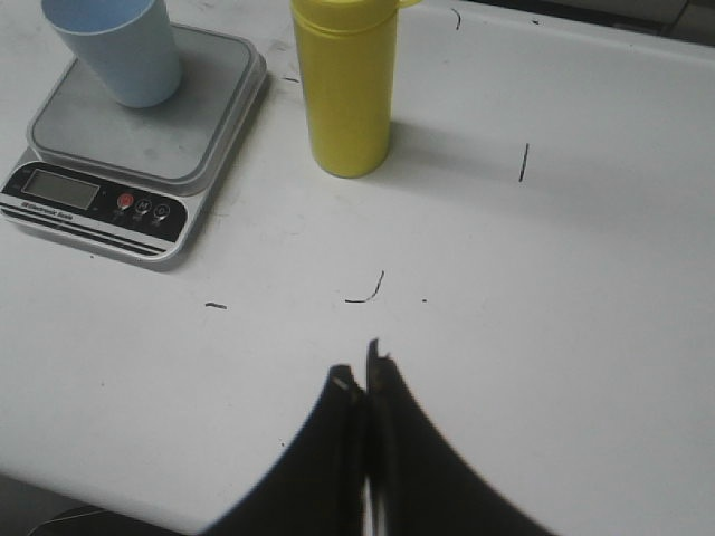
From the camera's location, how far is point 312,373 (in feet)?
1.210

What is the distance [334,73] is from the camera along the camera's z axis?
0.328 m

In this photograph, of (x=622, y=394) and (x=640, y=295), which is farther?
(x=640, y=295)

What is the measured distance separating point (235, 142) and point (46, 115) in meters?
0.139

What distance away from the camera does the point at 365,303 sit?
390mm

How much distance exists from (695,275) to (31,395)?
1.518ft

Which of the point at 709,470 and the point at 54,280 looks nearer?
the point at 709,470

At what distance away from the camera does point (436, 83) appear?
0.477 m

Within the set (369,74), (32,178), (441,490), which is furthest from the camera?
(32,178)

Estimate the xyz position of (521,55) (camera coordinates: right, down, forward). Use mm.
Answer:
(148, -177, 490)

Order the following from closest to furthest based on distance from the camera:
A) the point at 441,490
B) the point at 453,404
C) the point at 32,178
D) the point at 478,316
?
the point at 441,490, the point at 453,404, the point at 478,316, the point at 32,178

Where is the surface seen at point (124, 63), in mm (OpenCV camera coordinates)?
(-150, -126, 363)

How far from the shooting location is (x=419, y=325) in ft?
1.255

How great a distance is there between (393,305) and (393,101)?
0.185 metres

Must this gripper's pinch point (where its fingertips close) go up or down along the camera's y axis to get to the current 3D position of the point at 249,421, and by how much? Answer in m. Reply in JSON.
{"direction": "down", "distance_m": 0.075}

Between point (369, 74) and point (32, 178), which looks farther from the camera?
point (32, 178)

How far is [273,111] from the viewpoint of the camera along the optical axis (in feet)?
1.517

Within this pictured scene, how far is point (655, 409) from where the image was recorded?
35.6cm

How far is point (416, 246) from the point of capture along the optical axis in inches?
16.11

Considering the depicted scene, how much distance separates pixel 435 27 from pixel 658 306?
0.304m

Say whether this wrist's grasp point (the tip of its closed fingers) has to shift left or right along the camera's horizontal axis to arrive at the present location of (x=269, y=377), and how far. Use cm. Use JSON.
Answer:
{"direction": "left", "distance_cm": 5.9}

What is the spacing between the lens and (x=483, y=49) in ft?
1.620

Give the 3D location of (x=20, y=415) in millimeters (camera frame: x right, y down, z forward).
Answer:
(-215, 104, 358)

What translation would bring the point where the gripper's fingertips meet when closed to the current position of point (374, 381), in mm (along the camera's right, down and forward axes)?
(1, -9, -15)

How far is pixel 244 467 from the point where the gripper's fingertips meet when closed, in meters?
0.258

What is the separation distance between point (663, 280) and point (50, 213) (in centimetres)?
44.1

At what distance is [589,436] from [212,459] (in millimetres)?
236
